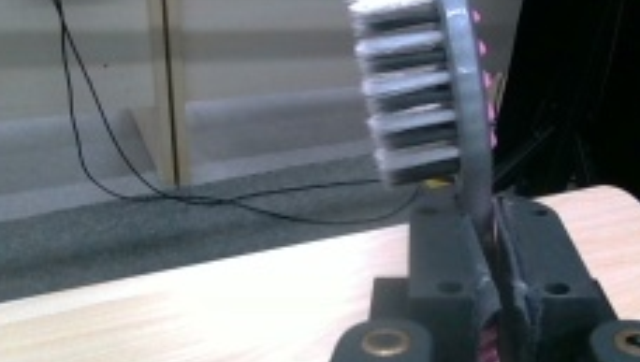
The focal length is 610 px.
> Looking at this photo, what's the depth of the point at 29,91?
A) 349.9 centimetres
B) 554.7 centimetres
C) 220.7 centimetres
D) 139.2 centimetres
D)
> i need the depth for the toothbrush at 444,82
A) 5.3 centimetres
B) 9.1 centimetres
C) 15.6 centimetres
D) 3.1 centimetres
B)
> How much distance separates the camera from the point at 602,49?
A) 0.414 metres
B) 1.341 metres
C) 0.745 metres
B)
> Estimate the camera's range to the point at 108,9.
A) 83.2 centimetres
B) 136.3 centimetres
B)
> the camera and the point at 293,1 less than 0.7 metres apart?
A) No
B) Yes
A)
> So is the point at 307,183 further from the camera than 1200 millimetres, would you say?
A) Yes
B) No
A)
